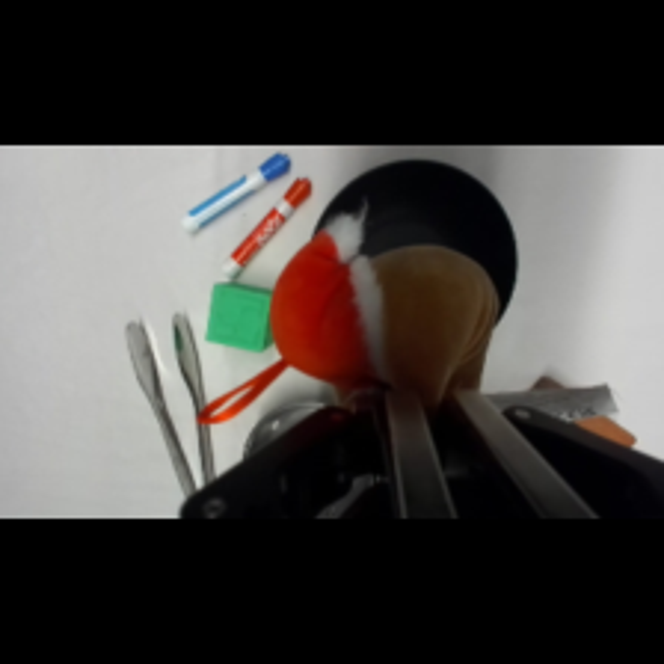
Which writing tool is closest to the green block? the red marker
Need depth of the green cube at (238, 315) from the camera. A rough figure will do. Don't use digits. thirty-four centimetres
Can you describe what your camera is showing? My gripper is at a brown plush toy with a red hat and white fluffy trim, in front of a round black object, with two markers, a green block and some metal utensils on a white surface.
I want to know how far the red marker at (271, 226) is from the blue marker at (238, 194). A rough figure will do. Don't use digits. five centimetres
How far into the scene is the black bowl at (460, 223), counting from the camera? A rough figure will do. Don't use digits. thirty-four centimetres
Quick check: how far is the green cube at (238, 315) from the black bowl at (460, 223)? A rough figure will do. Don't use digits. twenty-three centimetres
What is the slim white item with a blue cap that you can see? It is a blue marker.
